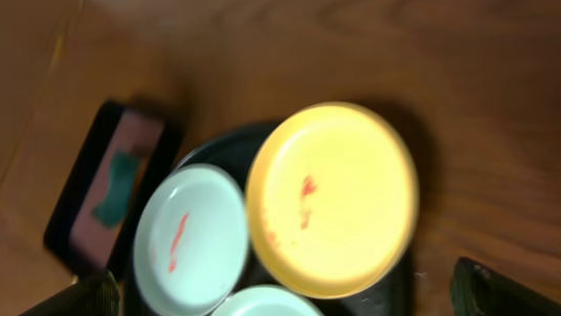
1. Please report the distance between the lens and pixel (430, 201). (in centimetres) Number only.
31
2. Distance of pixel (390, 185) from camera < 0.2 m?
no
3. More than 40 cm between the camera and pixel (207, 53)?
yes
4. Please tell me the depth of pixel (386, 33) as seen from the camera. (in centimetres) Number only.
38
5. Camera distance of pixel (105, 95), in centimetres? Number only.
65
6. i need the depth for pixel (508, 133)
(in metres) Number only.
0.30
